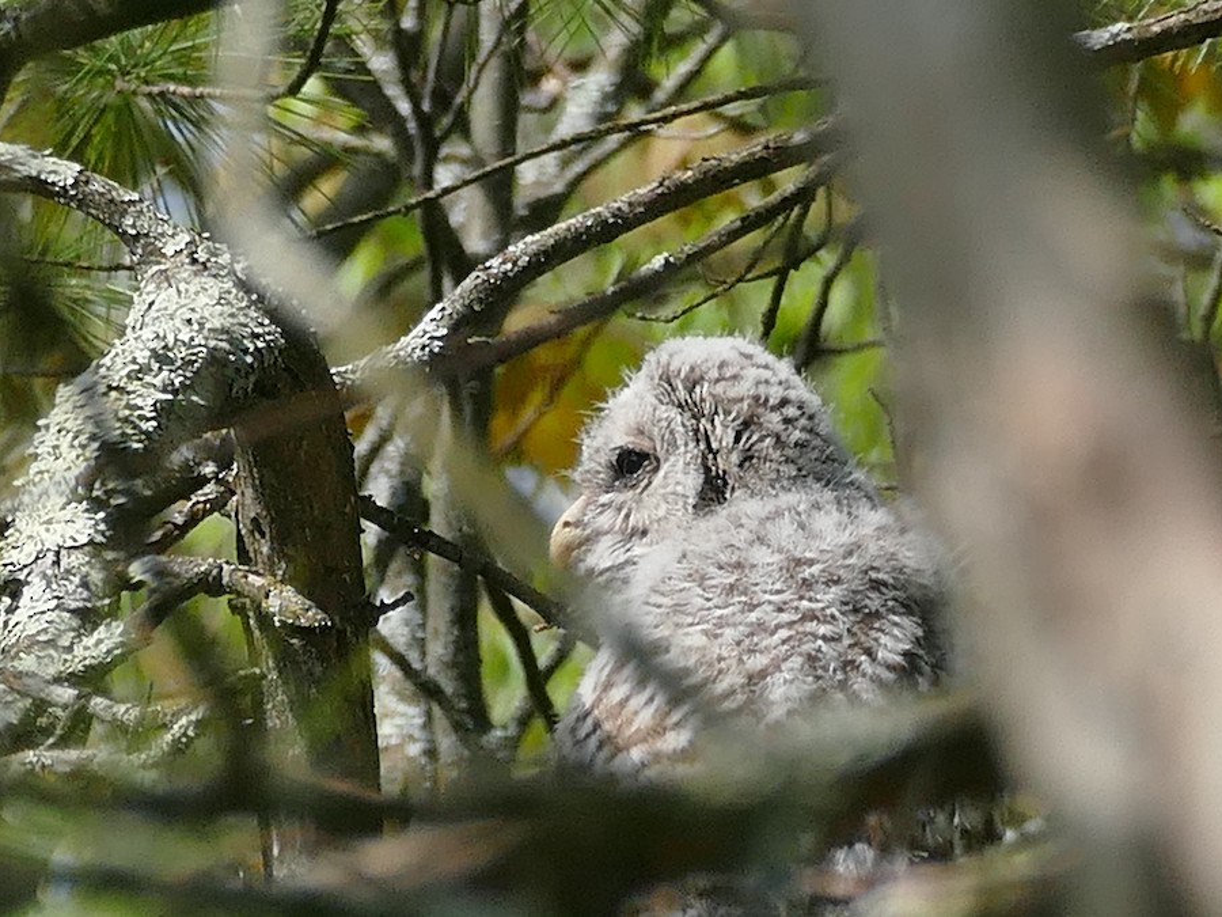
### Depth to the thin twig near (569, 140), please. Report lengths in centimetres.
109.9 cm

### how far is it the tree branch near (583, 238) to the thin twig near (569, 140)
Report lengths in centimetres.
10.8 cm

### Depth estimate for the tree branch near (583, 238), please. Report lengths in centimetres.
100.1 cm

### What's the length of the vector from the spot at pixel (854, 628) to the spot at pixel (819, 629), in centimetres?
1.5 cm

### what depth is the spot at pixel (854, 628) at
Report lengths in centimetres.
97.7 cm

### Say the depth of the spot at pixel (819, 629). Report lengths in centimetres.
97.0 cm

### depth of the spot at pixel (1181, 552)
Report lengths in centimetres.
55.1 cm

